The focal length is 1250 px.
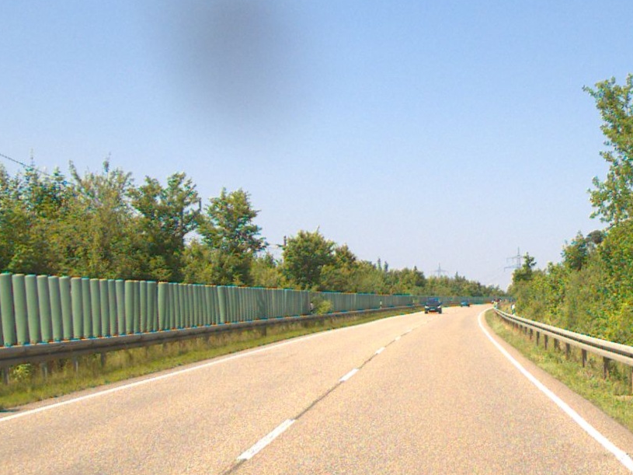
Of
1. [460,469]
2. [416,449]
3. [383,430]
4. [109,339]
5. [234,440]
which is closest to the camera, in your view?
[460,469]

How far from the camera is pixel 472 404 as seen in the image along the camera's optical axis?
18596 mm

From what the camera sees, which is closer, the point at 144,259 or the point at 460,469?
the point at 460,469

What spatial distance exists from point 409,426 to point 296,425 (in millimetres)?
1393

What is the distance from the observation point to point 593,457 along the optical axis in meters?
12.3

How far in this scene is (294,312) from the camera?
60.6m

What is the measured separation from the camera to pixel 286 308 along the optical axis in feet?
189

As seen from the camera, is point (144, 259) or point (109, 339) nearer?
point (109, 339)

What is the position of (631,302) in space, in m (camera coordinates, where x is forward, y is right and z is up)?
(39.74, 10.18, -1.98)

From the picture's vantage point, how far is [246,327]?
1771 inches

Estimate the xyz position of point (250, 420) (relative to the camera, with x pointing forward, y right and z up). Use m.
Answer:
(16.23, -0.84, -2.25)

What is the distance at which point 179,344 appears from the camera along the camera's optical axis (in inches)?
1412

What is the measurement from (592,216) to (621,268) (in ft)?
17.1

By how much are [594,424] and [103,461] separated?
21.5ft

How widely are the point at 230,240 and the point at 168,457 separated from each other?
51.3 m

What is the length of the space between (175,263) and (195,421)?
34.0 meters

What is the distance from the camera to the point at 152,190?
49190 mm

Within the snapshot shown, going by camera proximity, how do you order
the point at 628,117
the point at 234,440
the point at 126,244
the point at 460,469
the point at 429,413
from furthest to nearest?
the point at 126,244, the point at 628,117, the point at 429,413, the point at 234,440, the point at 460,469

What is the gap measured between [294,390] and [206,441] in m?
8.00

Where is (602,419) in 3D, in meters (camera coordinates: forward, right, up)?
(16.25, 3.77, -2.29)

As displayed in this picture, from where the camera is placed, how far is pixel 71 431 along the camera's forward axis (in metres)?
15.2

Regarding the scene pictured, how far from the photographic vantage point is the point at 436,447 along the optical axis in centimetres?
1314

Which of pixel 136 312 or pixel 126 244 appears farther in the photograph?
pixel 126 244
